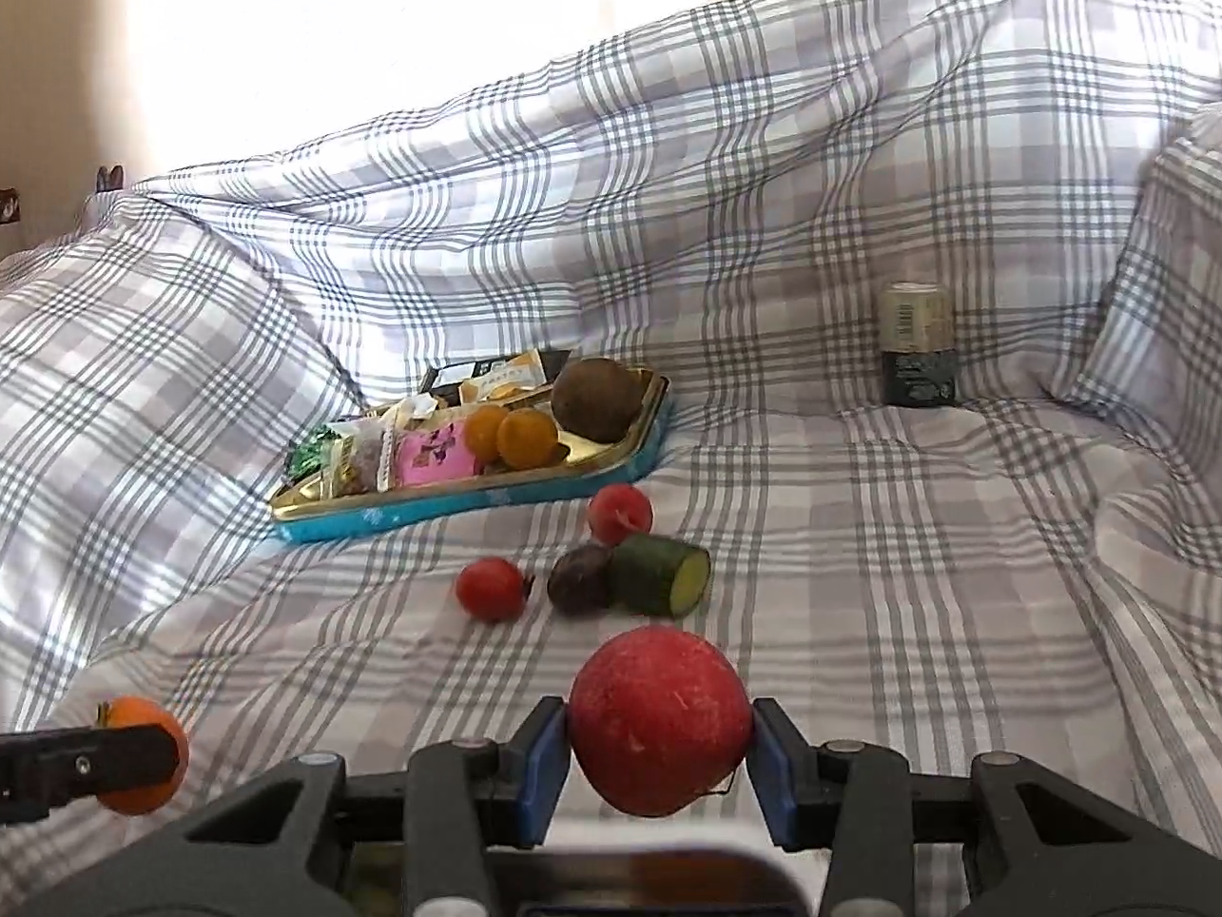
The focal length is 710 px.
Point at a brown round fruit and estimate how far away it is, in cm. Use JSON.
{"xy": [600, 402], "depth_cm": 47.3}
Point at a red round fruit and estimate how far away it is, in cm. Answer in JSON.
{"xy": [660, 721], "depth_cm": 12.3}
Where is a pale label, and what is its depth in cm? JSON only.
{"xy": [917, 345], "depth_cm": 47.8}
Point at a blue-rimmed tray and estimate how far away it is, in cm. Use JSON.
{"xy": [475, 502], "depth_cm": 45.3}
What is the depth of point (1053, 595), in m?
0.289
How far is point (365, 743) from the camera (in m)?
0.292
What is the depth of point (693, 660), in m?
0.132
